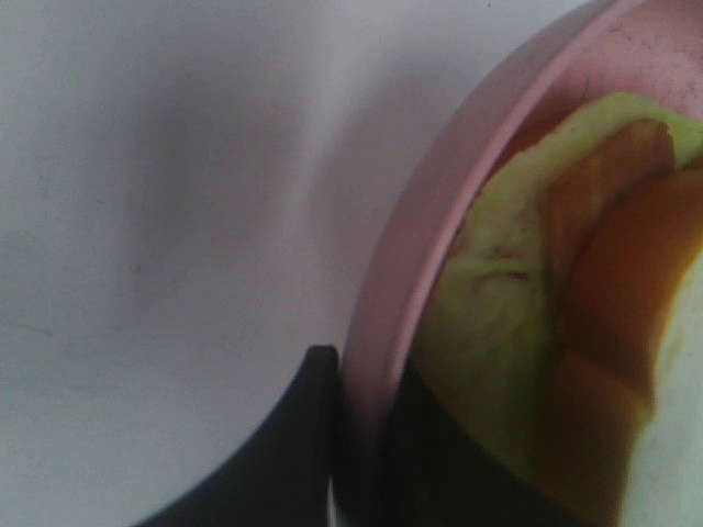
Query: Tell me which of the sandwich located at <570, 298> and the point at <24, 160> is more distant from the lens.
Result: The point at <24, 160>.
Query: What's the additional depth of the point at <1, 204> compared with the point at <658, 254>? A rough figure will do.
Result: About 4 cm.
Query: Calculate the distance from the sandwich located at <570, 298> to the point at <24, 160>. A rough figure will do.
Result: About 15 cm.
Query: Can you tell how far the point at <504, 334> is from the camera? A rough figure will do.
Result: About 12 cm.
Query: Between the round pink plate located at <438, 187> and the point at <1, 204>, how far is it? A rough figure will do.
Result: About 13 cm.
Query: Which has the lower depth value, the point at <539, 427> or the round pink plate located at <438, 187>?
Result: The round pink plate located at <438, 187>.
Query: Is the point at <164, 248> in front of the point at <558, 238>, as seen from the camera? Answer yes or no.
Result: No.
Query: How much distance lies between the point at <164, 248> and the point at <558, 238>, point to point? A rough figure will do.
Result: About 12 cm.
